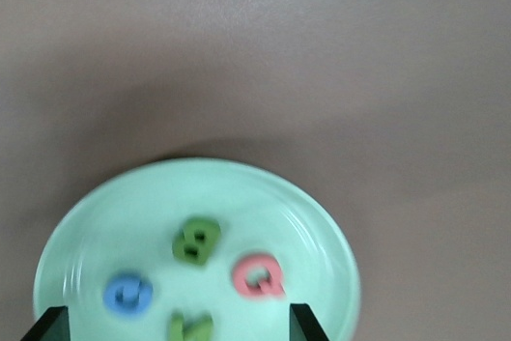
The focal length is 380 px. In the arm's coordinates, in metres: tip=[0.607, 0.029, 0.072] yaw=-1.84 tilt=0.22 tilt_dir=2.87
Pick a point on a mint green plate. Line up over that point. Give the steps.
Mint green plate: at (121, 229)
Where the gripper would land: (185, 233)
Gap right in the picture: about -0.040 m
Gap up in the picture: about 0.001 m
Picture right, in the arm's axes = (cos(yaw), sin(yaw)) = (cos(-1.84), sin(-1.84)) = (-0.266, -0.964)
Picture up, in the arm's axes = (-sin(yaw), cos(yaw)) = (0.964, -0.266)
Move = gap right * picture right + gap up * picture up = -0.040 * (-0.266, -0.964) + 0.001 * (0.964, -0.266) = (0.012, 0.038) m
New position = tip + move = (0.607, 0.029) + (0.012, 0.038) = (0.619, 0.067) m
Distance to move = sqrt(0.012^2 + 0.038^2) = 0.040 m
Lined up before the move (within 0.02 m)? 0.040 >= 0.02, so no
